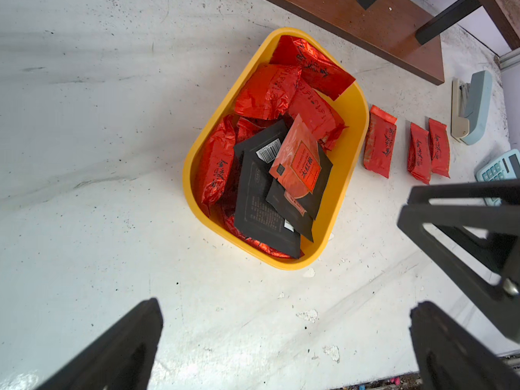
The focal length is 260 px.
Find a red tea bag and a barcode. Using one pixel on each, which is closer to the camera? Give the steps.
Red tea bag: pixel (381, 129), depth ~ 43.2 cm
Barcode: pixel (268, 153), depth ~ 27.6 cm
Compare the depths: 27.6 < 43.2
Closer to the camera: barcode
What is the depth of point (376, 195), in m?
0.42
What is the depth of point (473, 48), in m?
0.70
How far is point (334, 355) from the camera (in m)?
0.33
